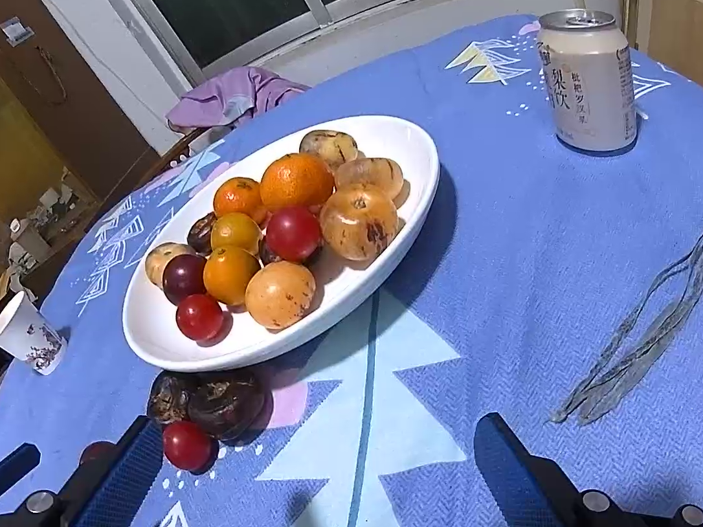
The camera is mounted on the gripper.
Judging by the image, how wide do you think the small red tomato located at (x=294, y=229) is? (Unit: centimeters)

3.1 cm

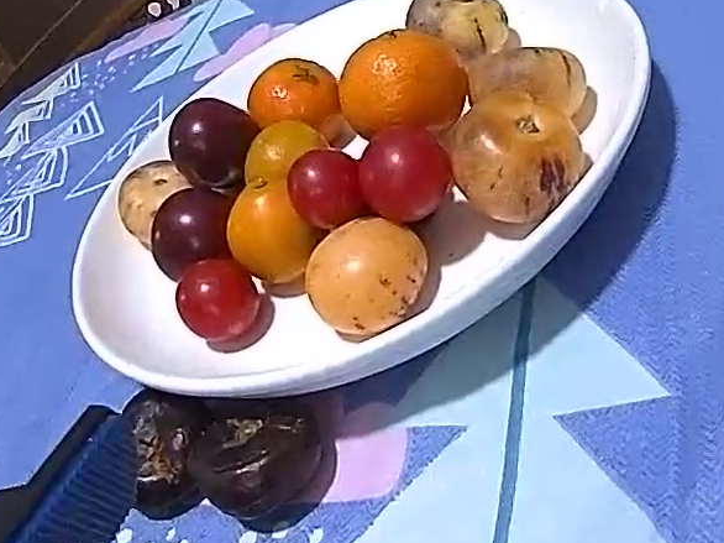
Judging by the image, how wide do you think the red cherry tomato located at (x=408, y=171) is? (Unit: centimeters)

2.9 cm

